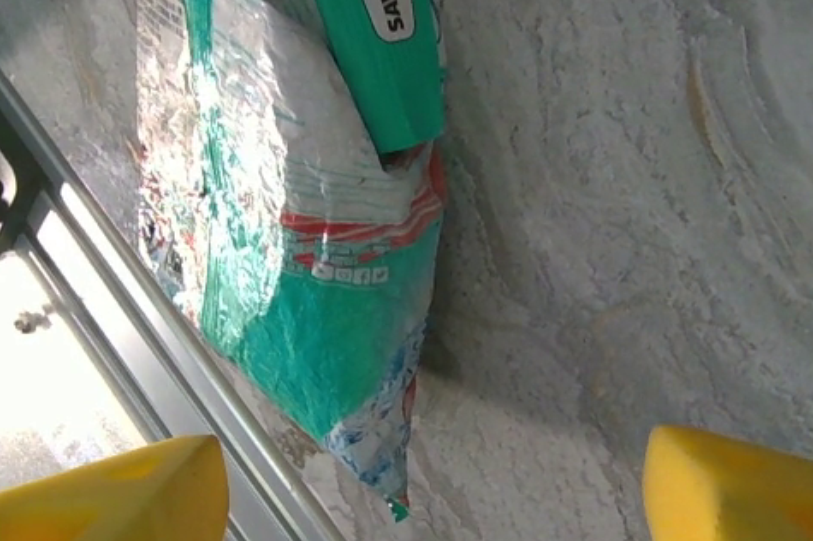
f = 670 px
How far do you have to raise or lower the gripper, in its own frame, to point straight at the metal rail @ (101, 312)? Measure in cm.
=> Down: 8.3 cm
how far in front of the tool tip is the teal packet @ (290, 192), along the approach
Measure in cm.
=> 5.1 cm
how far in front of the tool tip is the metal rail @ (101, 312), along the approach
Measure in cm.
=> 16.0 cm
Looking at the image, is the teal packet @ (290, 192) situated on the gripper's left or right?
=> Left
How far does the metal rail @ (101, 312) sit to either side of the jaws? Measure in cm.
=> Left: 13.5 cm
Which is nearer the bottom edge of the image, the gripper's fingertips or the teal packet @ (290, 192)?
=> The gripper's fingertips
